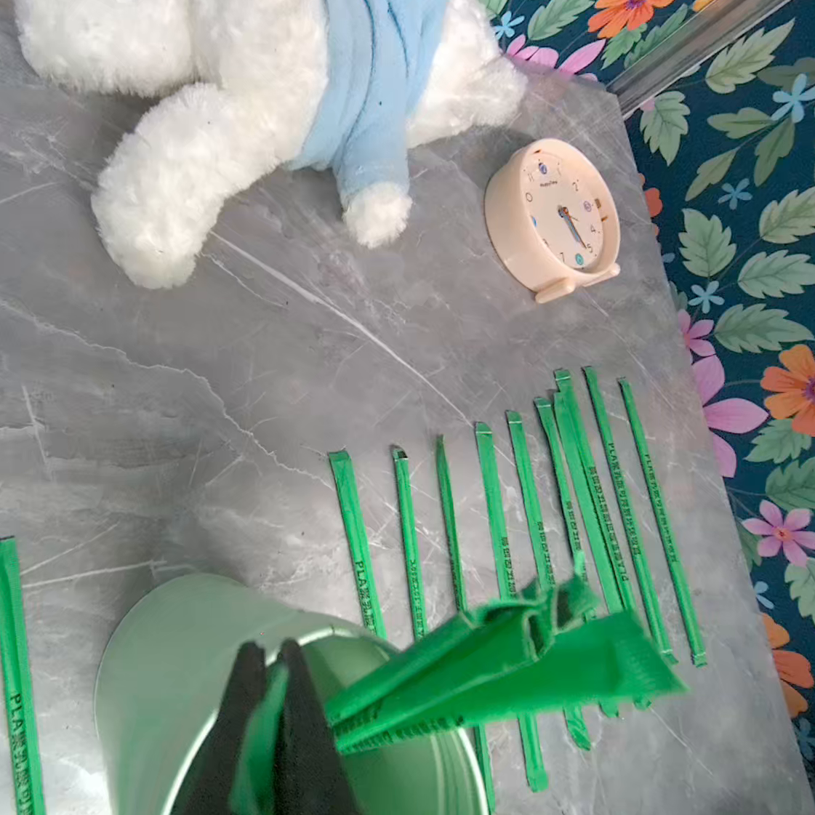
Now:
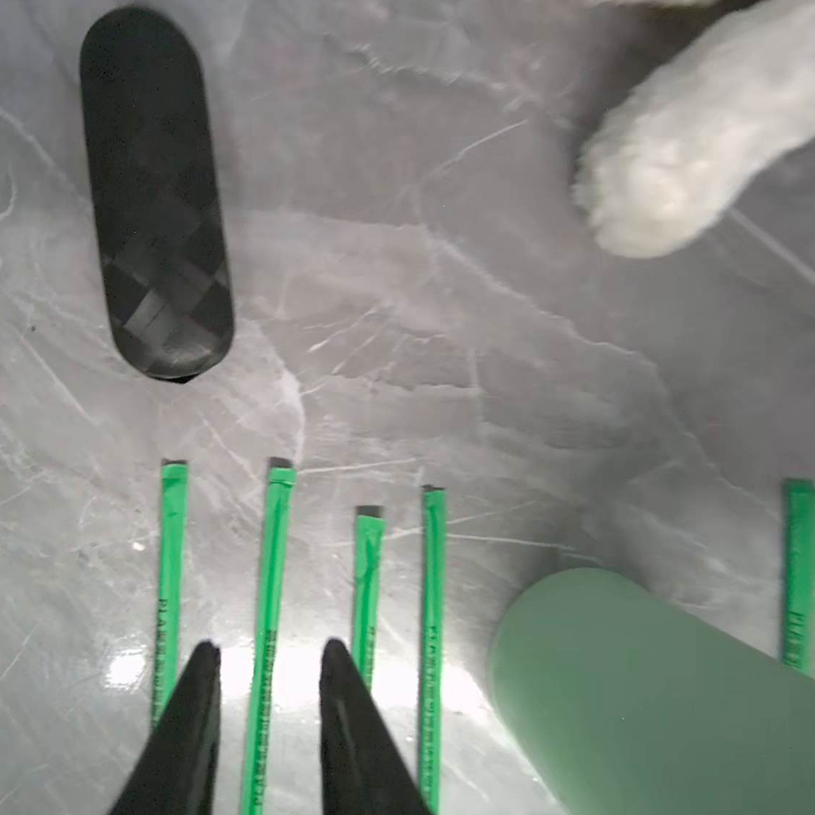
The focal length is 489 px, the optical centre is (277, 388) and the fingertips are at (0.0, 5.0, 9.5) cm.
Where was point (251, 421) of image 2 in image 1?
out of view
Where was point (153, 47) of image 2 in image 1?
out of view
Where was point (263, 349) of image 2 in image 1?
out of view
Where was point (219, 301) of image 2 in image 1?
out of view
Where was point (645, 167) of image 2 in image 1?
[119, 207]
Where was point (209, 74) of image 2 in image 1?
out of view
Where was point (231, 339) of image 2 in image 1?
out of view
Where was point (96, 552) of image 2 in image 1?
out of view
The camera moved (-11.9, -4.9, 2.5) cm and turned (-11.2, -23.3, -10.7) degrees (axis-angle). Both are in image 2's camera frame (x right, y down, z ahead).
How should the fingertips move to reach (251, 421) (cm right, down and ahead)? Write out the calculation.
Match in image 1: out of view, so can't triangulate
Estimated depth ≈ 26.1 cm
Right of the camera = (x - centre x) × depth / focal length = (251 - 277) × 26.1 / 489 = -1.4 cm
Down from the camera = (y - centre y) × depth / focal length = (421 - 388) × 26.1 / 489 = 1.8 cm
From the fingertips = (right, down, depth) - fingertips = (-1.4, 1.8, 26.1) - (0.0, 5.0, 9.5) = (-1.4, -3.2, 16.6) cm
Between the fingers? no
